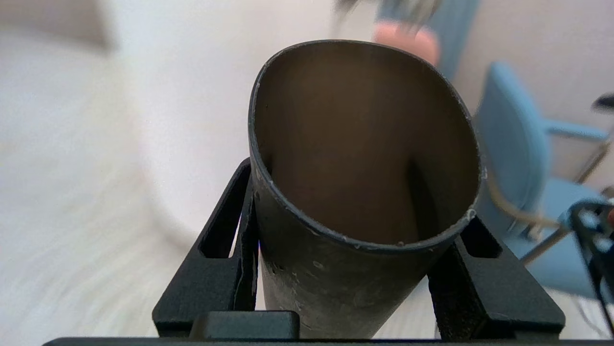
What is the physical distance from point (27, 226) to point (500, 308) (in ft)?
1.458

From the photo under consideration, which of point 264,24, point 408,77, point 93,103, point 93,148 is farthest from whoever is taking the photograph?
point 93,103

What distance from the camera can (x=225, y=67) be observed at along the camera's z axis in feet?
0.659

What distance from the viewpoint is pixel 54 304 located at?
272 mm

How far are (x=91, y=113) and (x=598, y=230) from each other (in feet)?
2.750

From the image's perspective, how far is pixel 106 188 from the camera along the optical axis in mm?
402

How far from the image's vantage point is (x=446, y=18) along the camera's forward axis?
39.90 inches

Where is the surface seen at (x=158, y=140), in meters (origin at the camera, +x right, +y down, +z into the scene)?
(-0.118, -0.028, 0.246)

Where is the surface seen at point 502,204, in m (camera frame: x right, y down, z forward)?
(0.450, 0.065, 0.722)

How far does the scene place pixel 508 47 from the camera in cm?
101.7

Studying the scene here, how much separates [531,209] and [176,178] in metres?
0.710

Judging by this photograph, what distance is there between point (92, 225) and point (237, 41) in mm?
289

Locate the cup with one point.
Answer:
(355, 192)

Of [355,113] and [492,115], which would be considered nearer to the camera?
[355,113]

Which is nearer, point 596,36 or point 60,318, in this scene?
point 60,318

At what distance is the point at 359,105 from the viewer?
130mm

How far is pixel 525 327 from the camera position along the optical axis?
2.72 inches

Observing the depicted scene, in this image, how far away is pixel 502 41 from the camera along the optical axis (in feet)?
3.321
